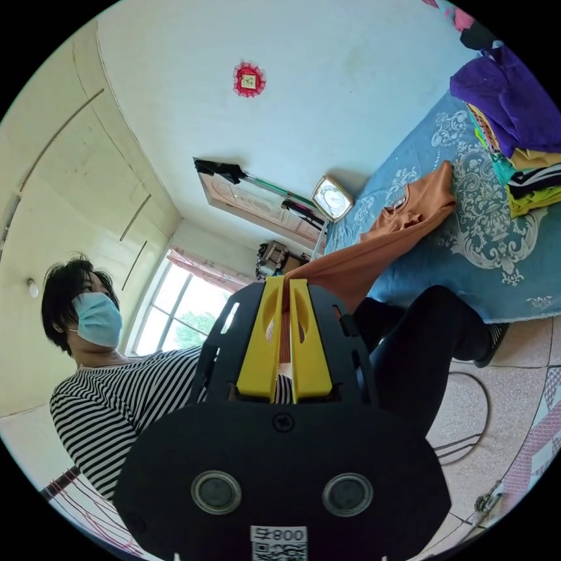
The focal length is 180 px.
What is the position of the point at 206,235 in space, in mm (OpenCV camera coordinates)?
(-1981, -1213, 4570)

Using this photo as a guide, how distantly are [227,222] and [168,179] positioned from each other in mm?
1594

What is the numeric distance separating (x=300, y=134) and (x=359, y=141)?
0.550 m

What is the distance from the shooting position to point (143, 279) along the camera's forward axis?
4.010 metres

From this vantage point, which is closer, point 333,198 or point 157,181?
point 333,198

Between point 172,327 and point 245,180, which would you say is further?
point 172,327

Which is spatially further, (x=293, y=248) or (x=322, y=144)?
(x=293, y=248)

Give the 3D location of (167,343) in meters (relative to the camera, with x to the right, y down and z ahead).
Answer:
(-3.133, 1.714, 4.286)

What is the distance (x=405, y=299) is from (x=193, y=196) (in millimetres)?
3988

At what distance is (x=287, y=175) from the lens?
200.1 cm

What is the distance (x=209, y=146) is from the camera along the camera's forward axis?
74.09 inches

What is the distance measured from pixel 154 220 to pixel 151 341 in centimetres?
328.1

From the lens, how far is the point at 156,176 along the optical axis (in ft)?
9.459

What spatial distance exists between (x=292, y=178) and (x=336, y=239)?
93.4 centimetres

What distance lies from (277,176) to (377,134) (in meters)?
1.320

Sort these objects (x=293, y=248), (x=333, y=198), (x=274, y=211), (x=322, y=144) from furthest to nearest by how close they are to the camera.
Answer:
(x=293, y=248) → (x=274, y=211) → (x=333, y=198) → (x=322, y=144)

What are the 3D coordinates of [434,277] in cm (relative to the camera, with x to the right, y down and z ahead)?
(54.3, -1.1, 50.6)

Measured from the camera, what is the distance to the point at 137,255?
11.376 ft

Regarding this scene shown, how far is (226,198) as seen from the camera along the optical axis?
3138mm

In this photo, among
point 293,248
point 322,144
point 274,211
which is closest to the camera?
point 322,144

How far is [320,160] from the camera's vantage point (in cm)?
160.5

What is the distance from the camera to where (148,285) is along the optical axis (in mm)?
4239

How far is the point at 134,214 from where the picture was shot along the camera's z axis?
2864 mm
